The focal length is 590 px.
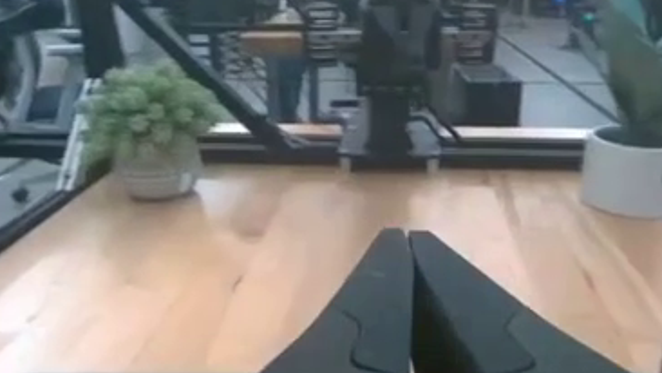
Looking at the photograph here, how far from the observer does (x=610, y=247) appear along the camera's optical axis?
52.6 cm

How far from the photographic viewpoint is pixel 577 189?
65.8 centimetres

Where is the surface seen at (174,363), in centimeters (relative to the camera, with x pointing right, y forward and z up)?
(-10.2, 39.2, -11.5)

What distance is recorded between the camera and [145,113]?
1.950 feet

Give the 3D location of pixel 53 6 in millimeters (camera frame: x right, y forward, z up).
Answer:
(-475, 1010, 309)

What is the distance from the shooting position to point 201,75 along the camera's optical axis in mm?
721

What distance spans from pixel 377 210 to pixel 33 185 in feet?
1.355

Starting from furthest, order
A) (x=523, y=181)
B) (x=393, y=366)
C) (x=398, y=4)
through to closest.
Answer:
(x=523, y=181) → (x=398, y=4) → (x=393, y=366)

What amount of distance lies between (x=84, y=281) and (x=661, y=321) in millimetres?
450

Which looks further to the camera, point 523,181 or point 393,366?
point 523,181

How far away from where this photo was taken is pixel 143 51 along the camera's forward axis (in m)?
0.728

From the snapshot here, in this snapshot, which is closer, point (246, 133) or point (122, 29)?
point (122, 29)

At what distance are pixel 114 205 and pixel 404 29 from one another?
0.359m

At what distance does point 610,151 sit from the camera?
1.911 feet

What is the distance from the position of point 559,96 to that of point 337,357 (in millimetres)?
4095

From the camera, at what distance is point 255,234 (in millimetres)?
567

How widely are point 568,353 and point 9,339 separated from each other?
0.444 m

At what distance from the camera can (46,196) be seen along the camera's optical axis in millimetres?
661

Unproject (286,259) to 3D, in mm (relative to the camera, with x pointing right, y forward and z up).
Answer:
(-38, 520, -64)

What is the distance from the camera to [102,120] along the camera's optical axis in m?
0.602

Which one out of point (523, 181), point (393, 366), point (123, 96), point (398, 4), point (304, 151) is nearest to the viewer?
point (393, 366)

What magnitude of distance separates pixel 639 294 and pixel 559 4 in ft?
13.859

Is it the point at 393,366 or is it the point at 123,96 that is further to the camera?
the point at 123,96
